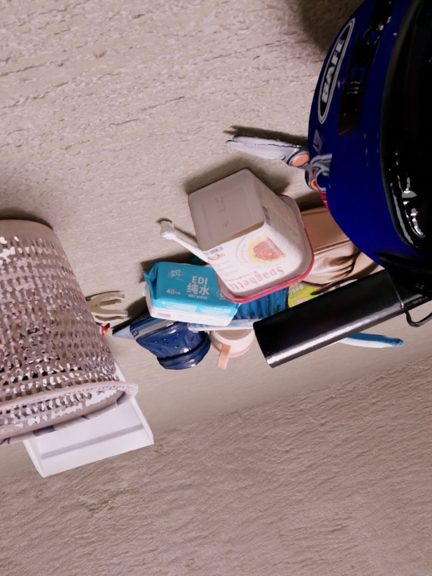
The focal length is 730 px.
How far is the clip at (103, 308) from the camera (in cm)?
102.8
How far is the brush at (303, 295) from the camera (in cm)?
105.2
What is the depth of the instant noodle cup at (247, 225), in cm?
81.1
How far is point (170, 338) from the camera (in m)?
1.15
